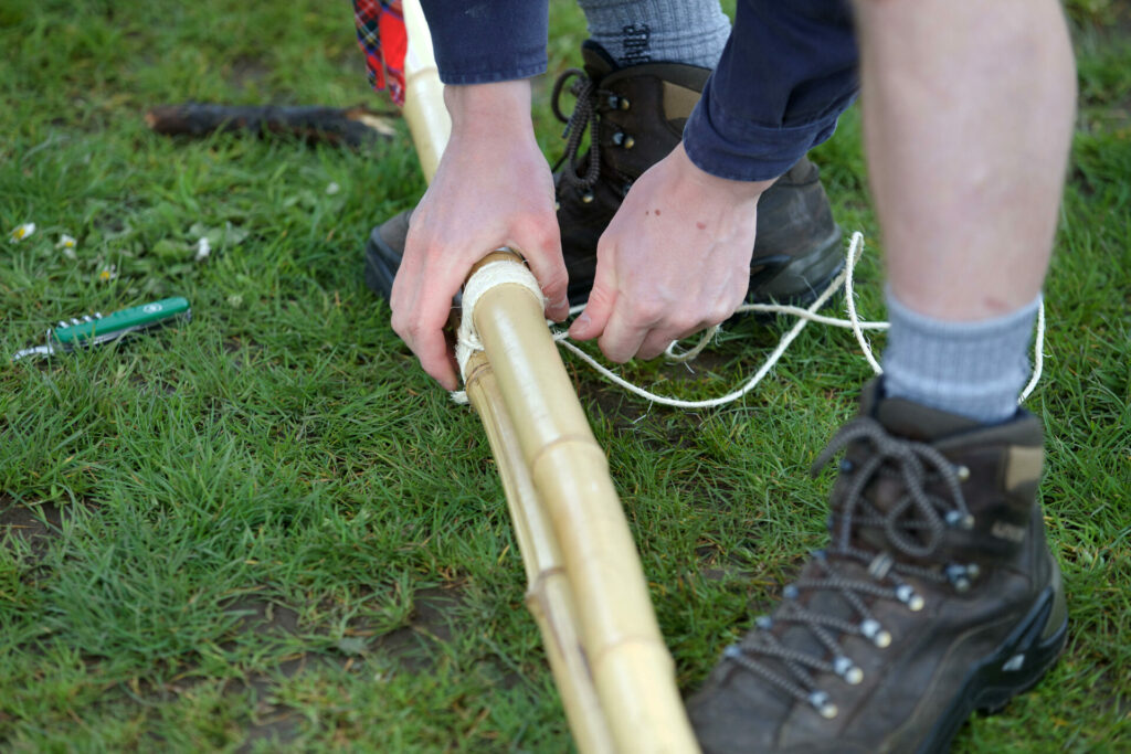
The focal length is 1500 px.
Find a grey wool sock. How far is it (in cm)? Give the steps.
Position in the image: (959, 361)
Edges: (884, 356), (1028, 367)
Size in pixels = sqrt((1028 - 884)**2 + (367 - 356)**2) = 144 px
True size ~ 7.2 cm
Distance from the camera = focal length * true size / size in pixels = 1500 * 7.2 / 144 = 75.0 cm
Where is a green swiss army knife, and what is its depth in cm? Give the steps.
Position in the image: (109, 326)
Edges: (12, 358), (187, 305)
Size in pixels = sqrt((187 - 12)**2 + (358 - 305)**2) = 183 px
True size ~ 12.8 cm
Distance from the camera = focal length * true size / size in pixels = 1500 * 12.8 / 183 = 104.9 cm
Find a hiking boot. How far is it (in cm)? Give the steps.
Position in the image: (623, 156)
Edges: (376, 227), (831, 210)
Size in pixels = sqrt((831 - 376)**2 + (227 - 210)**2) = 455 px
True size ~ 32.0 cm
Distance from the camera = focal length * true size / size in pixels = 1500 * 32.0 / 455 = 105.5 cm
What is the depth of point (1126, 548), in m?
0.91
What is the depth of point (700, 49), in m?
1.03
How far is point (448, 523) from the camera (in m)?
0.93
